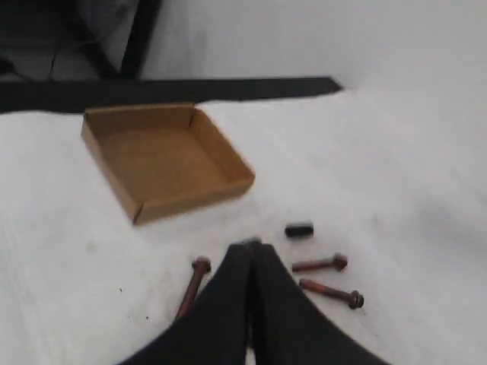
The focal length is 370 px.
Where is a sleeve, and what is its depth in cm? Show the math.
Location: (299, 229)
Edges: (284, 230), (313, 230)
Size in pixels = 313 − 284 = 29 px
True size ≈ 3.8 cm
Depth = focal length × true size ÷ size in pixels = 370 × 3.8 ÷ 29 = 48.5 cm
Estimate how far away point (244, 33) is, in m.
1.13
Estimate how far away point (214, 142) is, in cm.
50.8
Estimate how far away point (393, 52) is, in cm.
80.5
